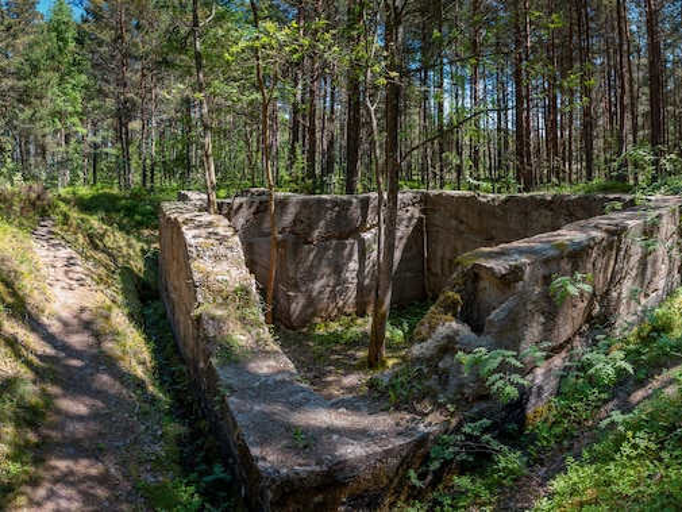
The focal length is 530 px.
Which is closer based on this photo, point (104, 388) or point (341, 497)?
point (341, 497)

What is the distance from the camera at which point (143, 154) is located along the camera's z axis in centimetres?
2649

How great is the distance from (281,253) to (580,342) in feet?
22.1

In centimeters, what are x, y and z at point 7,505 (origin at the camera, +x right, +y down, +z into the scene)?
(-287, 215, 463)

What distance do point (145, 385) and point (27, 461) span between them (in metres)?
2.55

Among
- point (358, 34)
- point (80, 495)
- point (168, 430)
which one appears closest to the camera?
point (80, 495)

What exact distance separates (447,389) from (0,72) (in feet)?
29.3

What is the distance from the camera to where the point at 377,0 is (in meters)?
7.74

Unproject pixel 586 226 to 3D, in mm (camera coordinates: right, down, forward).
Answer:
(3087, -373, 6516)

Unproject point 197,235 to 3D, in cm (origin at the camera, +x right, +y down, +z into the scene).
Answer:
(-235, -33, 876)

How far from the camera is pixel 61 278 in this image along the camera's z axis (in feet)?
32.5

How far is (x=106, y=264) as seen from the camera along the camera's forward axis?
488 inches

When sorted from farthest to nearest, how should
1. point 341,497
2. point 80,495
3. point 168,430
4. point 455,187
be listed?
point 455,187
point 168,430
point 80,495
point 341,497

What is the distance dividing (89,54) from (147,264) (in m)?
25.4

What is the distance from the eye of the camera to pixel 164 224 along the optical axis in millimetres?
11473

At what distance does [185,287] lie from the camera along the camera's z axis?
851cm

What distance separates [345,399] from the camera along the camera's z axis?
18.0 ft

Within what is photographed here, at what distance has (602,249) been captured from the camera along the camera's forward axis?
19.6 ft

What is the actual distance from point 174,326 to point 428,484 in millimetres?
6652

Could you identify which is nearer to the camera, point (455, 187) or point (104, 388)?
point (104, 388)

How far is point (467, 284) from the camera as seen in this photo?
5545mm

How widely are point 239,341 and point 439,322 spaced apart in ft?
8.67

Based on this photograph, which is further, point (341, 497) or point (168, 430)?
point (168, 430)
